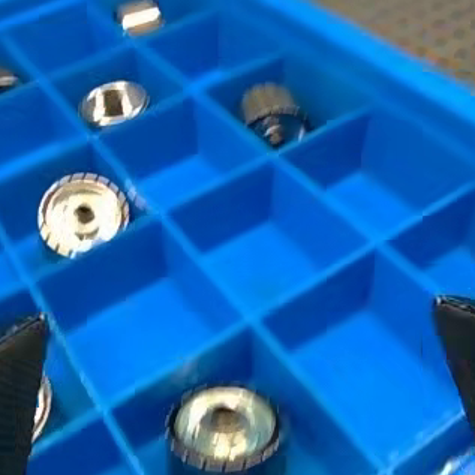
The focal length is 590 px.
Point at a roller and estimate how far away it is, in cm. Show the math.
Pixel: (221, 439)
Opposite edges: (168, 455), (285, 455)
Size in the image = 285 − 168 = 117 px
Actual size ≈ 3.3 cm
Depth = focal length × actual size ÷ size in the image = 590 × 3.3 ÷ 117 = 16.6 cm
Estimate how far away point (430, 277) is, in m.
0.221
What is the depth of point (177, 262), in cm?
22.5
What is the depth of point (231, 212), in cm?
23.9
